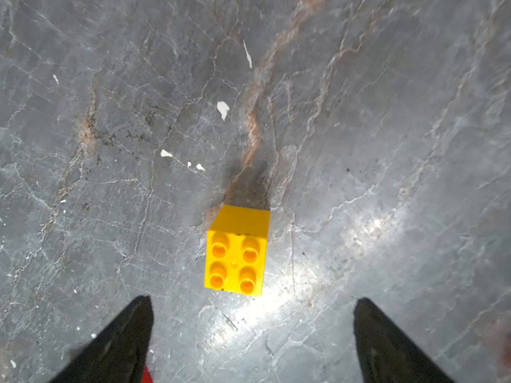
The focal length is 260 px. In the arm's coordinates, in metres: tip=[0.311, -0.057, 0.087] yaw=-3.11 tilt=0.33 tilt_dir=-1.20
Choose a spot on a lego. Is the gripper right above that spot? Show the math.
Lego: pixel (239, 228)
Where the gripper would land: (266, 252)
Gap right in the image ≈ -0.015 m
Gap up in the image ≈ 0.010 m
Image right, in the arm's axes = (cos(yaw), sin(yaw)) = (cos(-3.11), sin(-3.11)) = (-1.000, -0.032)
Image up, in the arm's axes = (-sin(yaw), cos(yaw)) = (0.032, -1.000)
Move = gap right × image right + gap up × image up = -0.015 × (-1.000, -0.032) + 0.010 × (0.032, -1.000) = (0.015, -0.010) m
Target = tip + move = (0.311, -0.057) + (0.015, -0.010) = (0.326, -0.067) m
Distance to move = √(0.015² + (-0.010)²) = 0.018 m
Lined up (within 0.02 m)? 0.018 < 0.02, so yes
